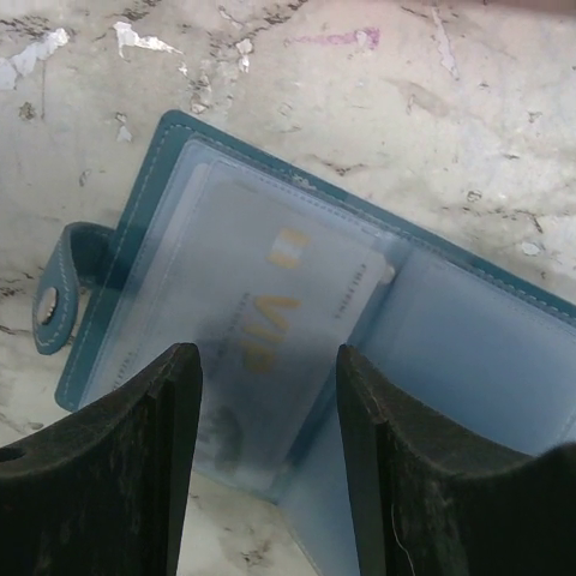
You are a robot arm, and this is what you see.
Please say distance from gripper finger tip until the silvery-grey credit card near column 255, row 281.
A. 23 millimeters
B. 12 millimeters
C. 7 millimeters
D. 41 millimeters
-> A.
